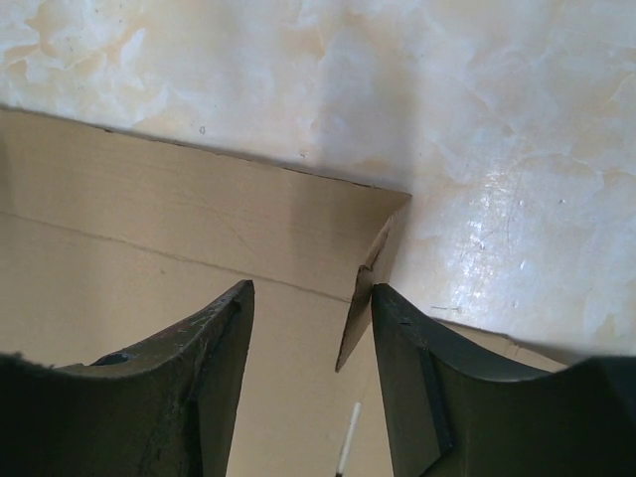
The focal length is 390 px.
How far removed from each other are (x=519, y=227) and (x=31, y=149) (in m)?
0.247

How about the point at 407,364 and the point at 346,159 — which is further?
the point at 346,159

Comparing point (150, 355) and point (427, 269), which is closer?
point (150, 355)

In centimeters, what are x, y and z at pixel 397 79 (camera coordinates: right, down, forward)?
(3.3, -6.7, 16.1)

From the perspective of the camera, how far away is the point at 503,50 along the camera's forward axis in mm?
151

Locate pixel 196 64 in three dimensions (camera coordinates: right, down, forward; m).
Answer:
(-0.055, -0.080, 0.174)

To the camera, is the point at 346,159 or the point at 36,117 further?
the point at 36,117

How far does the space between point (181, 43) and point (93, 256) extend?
127mm

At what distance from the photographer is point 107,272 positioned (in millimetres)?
221

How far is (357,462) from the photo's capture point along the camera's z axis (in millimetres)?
231

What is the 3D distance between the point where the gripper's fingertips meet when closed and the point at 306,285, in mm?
51

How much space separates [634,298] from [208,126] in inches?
8.21

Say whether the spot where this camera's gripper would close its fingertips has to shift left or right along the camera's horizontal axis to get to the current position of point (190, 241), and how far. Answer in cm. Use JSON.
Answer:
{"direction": "left", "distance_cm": 6.3}

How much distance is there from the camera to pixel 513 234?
172mm

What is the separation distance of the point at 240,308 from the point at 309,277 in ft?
0.247

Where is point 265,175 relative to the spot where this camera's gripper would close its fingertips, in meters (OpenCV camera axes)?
(-0.021, -0.052, 0.036)

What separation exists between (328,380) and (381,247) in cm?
8.7

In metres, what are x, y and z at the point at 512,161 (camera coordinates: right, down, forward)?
(0.082, -0.034, 0.163)

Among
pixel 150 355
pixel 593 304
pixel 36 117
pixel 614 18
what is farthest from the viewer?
pixel 36 117

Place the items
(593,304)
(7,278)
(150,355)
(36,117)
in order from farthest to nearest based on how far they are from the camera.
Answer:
(7,278) → (36,117) → (593,304) → (150,355)

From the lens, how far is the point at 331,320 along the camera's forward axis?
20.3 cm

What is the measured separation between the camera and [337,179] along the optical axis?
179 millimetres

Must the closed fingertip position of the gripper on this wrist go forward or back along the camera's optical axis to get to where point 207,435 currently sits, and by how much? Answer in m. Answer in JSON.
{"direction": "back", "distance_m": 0.062}

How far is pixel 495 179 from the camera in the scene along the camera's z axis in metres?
0.166

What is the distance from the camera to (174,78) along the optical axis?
17.8 centimetres

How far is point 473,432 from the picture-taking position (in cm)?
5.8

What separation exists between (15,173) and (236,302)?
0.584 feet
